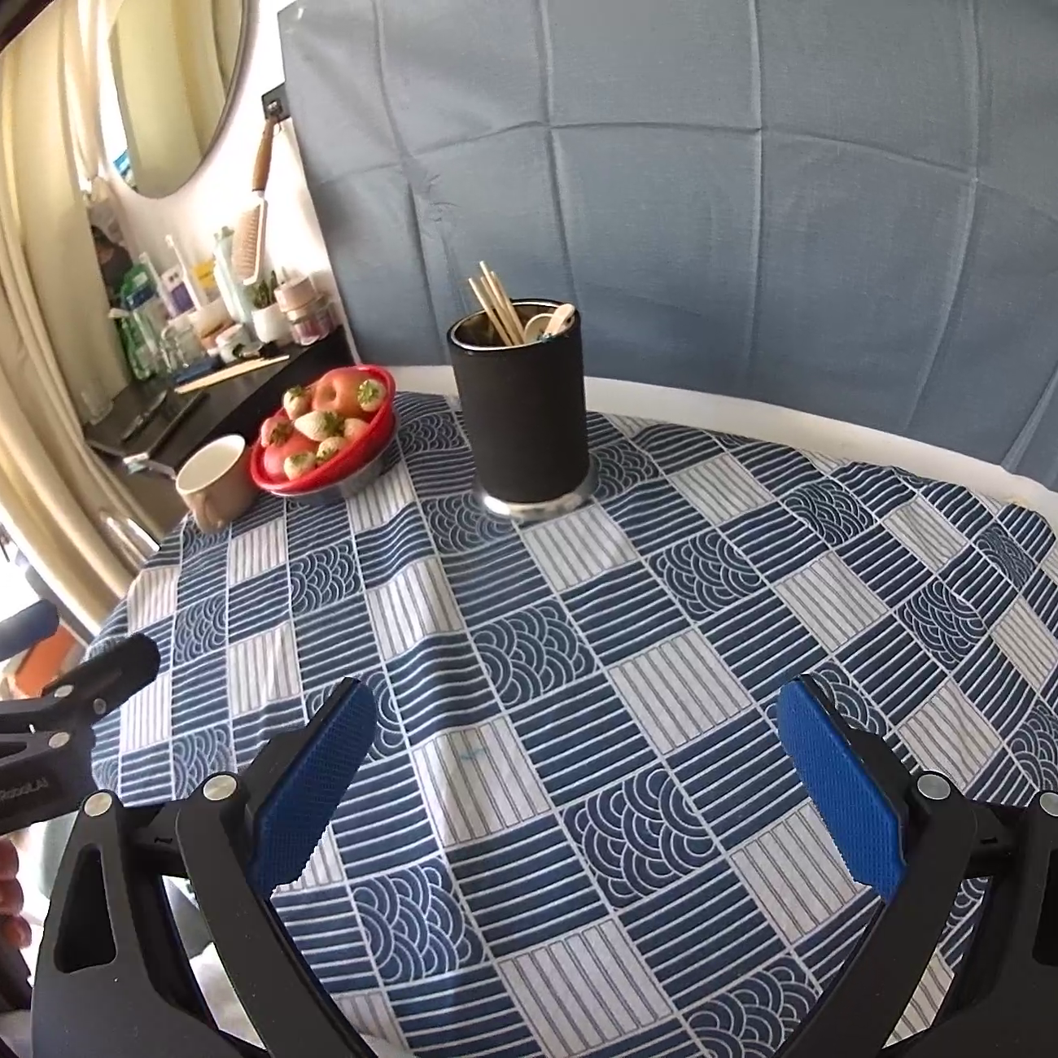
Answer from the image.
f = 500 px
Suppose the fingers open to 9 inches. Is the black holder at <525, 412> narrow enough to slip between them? Yep.
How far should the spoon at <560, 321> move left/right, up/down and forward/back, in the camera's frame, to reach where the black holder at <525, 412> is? 1.0 inches left / 3.0 inches down / 0.1 inches forward.
